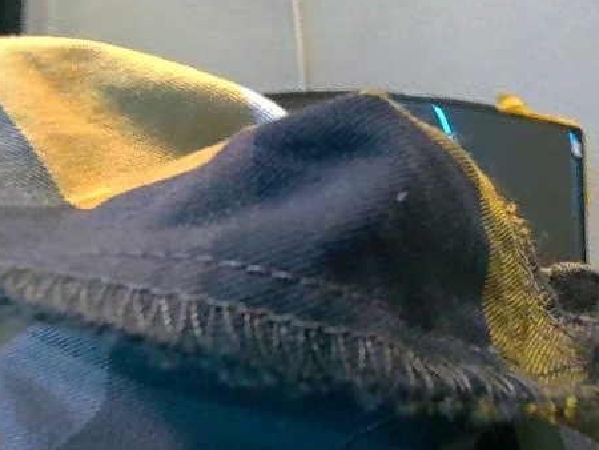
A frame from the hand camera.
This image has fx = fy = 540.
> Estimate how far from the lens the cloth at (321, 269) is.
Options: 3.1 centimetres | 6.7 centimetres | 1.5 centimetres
6.7 centimetres
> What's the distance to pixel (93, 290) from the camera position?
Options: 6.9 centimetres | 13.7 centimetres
6.9 centimetres
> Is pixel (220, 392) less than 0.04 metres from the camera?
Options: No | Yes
No
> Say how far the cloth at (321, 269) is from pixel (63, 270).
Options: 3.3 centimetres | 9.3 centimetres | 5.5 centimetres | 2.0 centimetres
3.3 centimetres
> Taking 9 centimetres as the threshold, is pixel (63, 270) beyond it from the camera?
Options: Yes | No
No
